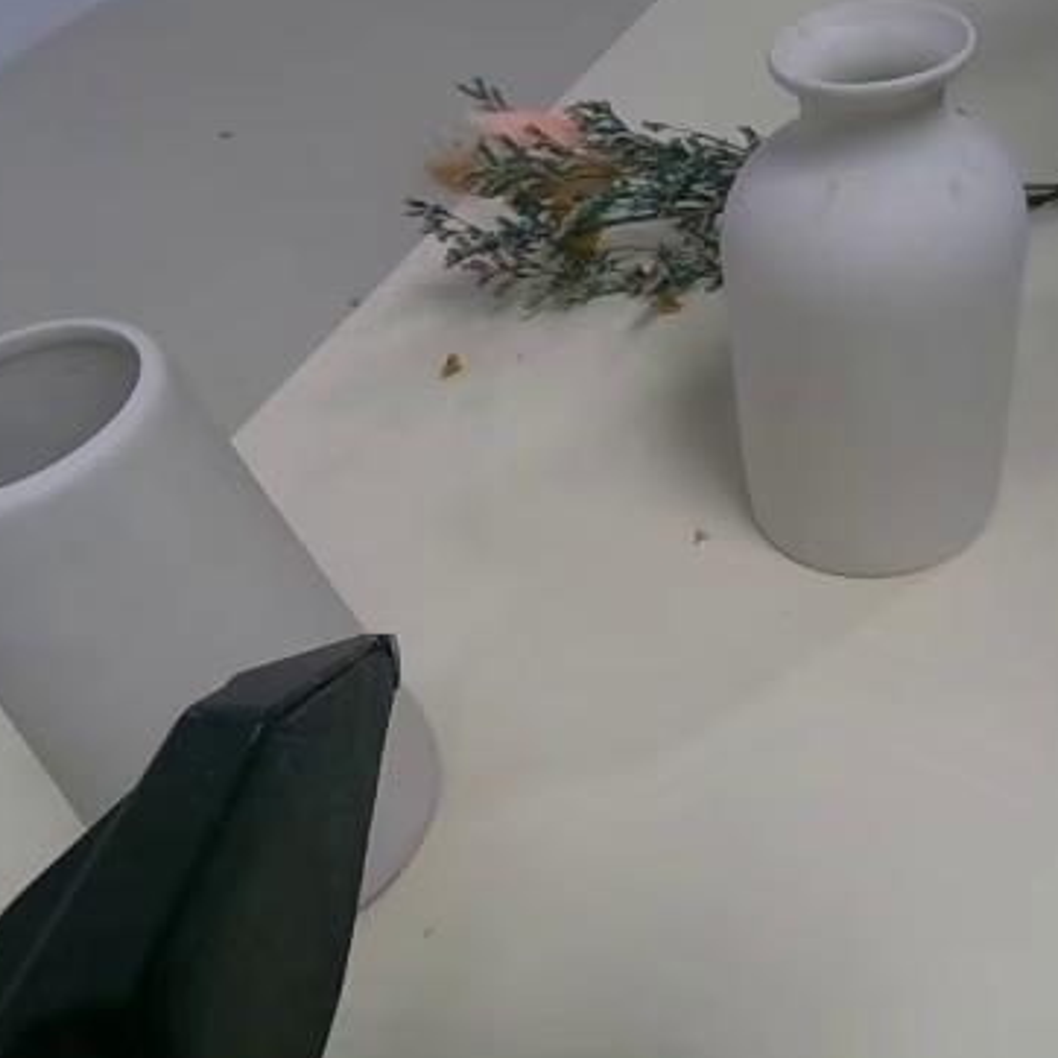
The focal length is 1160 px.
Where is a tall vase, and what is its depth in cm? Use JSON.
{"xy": [875, 220], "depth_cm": 25.0}
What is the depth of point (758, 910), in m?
0.261
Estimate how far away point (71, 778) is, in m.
0.226
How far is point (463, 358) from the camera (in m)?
0.414
